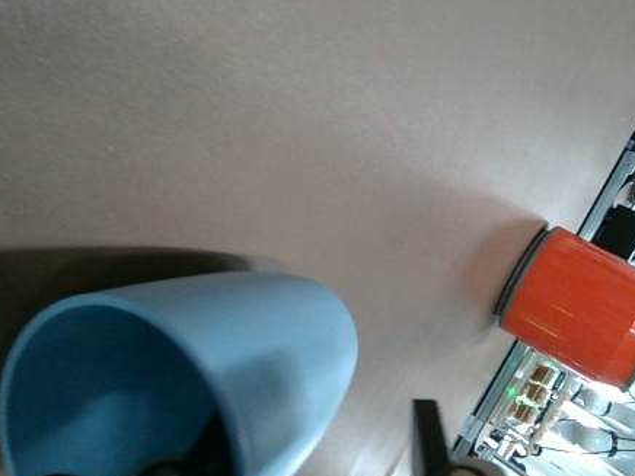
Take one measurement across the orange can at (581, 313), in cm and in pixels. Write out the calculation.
Physical span: about 17.1 cm
Edges: (557, 359), (614, 256)
Span in the image = sqrt((614 - 557)^2 + (359 - 256)^2) = 118 px
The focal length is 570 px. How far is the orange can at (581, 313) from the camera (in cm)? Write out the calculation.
Depth = focal length * physical span / span in the image = 570 * 17.1 / 118 = 82.6 cm
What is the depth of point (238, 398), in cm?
13.2
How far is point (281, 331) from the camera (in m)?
0.16
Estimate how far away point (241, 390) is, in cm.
13.4
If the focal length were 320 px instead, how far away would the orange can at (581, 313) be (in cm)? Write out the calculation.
Depth = focal length * physical span / span in the image = 320 * 17.1 / 118 = 46.4 cm
